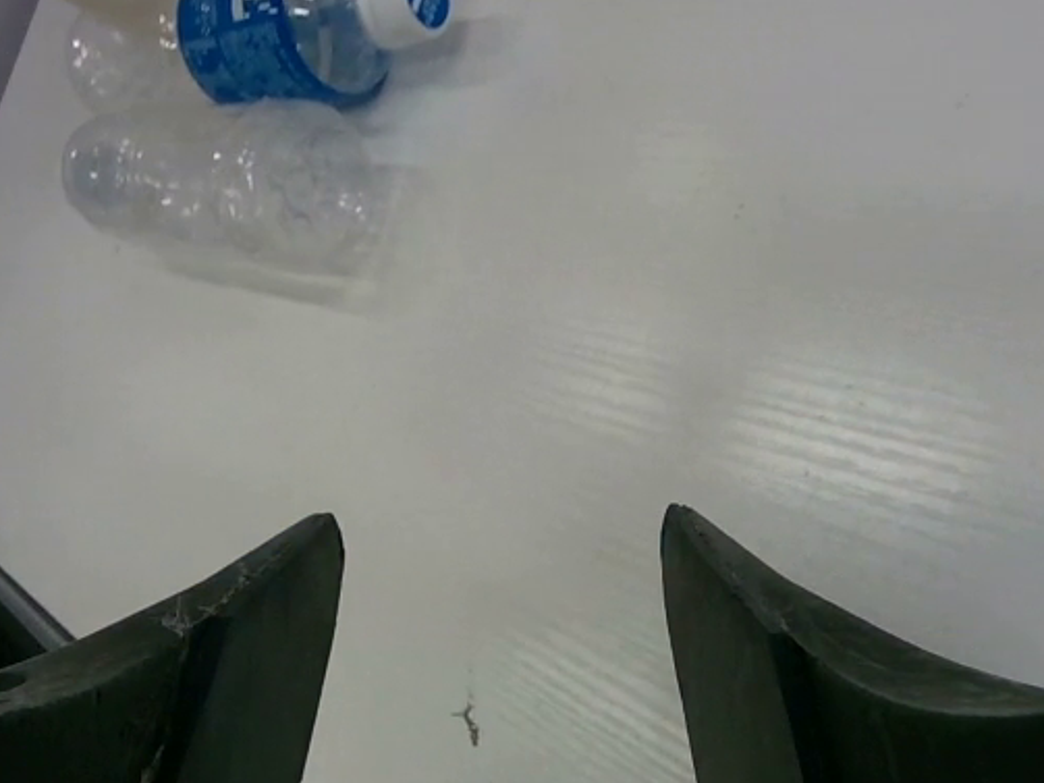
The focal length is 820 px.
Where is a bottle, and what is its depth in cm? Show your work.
Position in the image: (268, 179)
Opposite edges: (218, 106), (218, 248)
Size in the image = 248 - 106 = 142 px
Actual size ≈ 6.0 cm
Depth = focal length * actual size / size in the image = 820 * 6.0 / 142 = 34.6 cm
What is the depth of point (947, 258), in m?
0.21
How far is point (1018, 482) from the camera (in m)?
0.19
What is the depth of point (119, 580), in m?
0.39
